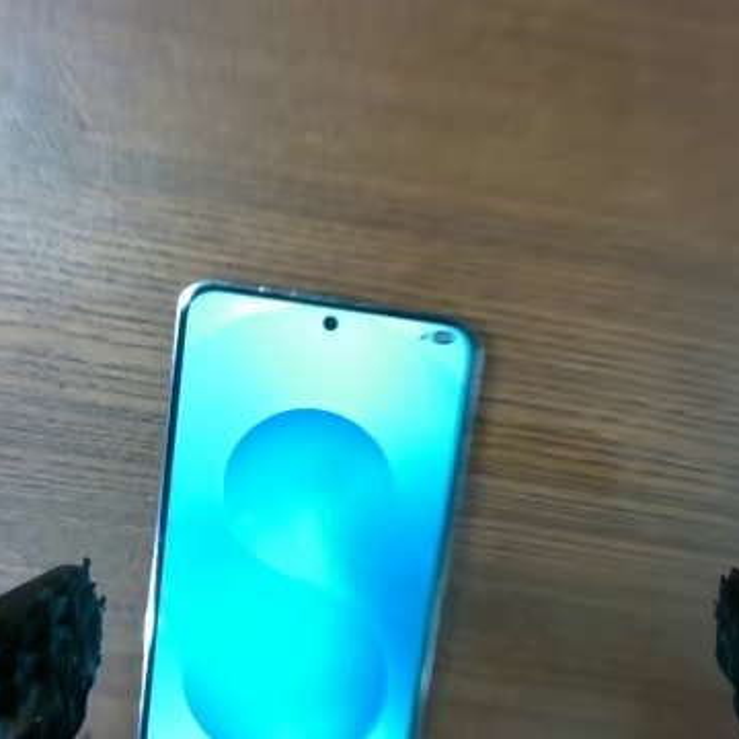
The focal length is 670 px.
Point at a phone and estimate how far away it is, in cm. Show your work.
Position in the image: (323, 397)
Edges: (161, 508), (449, 538)
Size in the image = sqrt((449 - 161)^2 + (538 - 508)^2) = 290 px
Real size ≈ 7.0 cm
Depth = focal length * real size / size in the image = 670 * 7.0 / 290 = 16.2 cm
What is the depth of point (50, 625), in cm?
8.4
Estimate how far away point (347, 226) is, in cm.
15.8
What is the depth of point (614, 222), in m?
0.161
